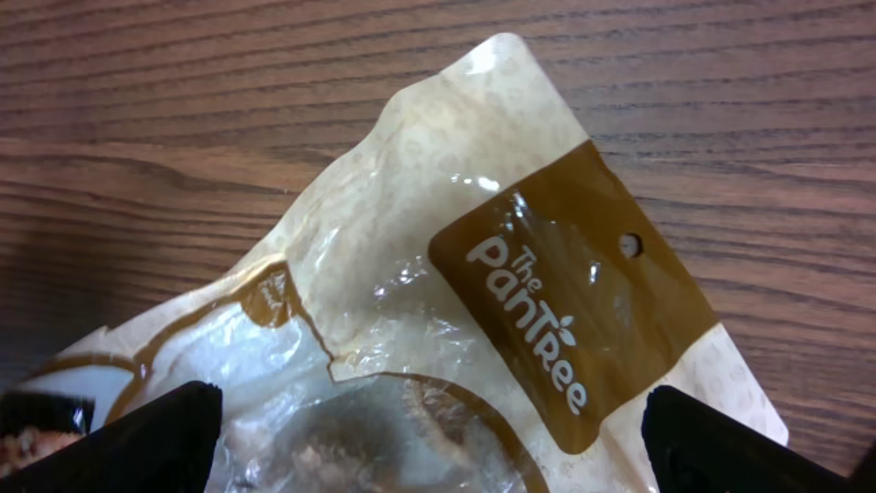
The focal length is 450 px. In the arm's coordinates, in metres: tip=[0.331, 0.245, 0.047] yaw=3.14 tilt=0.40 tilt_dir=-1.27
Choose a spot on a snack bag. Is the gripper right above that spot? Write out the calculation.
Snack bag: pixel (435, 340)
Going straight down, the gripper lands at: (453, 344)
Offset right in the picture ~ -0.005 m
Offset up in the picture ~ 0.001 m
Picture right, in the arm's axes = (cos(yaw), sin(yaw)) = (cos(3.14), sin(3.14)) = (-1.000, 0.002)
Picture up, in the arm's axes = (-sin(yaw), cos(yaw)) = (-0.002, -1.000)
Move = offset right * picture right + offset up * picture up = -0.005 * (-1.000, 0.002) + 0.001 * (-0.002, -1.000) = (0.005, -0.001) m
Target = tip + move = (0.331, 0.245) + (0.005, -0.001) = (0.336, 0.244) m
Distance to move = sqrt(0.005**2 + (-0.001)**2) = 0.005 m
Lined up (within 0.02 m)? 0.005 < 0.02, so yes
